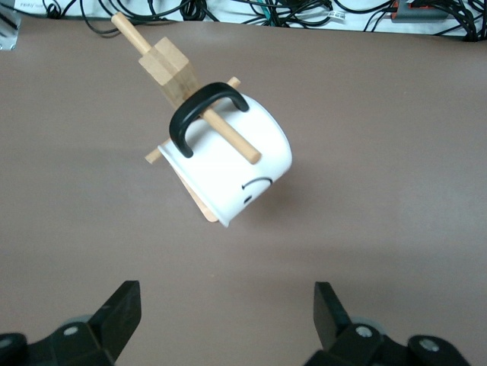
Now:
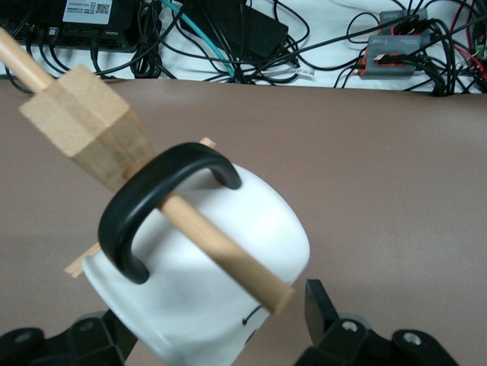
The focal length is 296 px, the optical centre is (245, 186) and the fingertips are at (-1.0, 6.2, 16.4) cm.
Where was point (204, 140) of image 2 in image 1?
[232, 79]
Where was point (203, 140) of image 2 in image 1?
[231, 79]
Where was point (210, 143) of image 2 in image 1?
[235, 82]
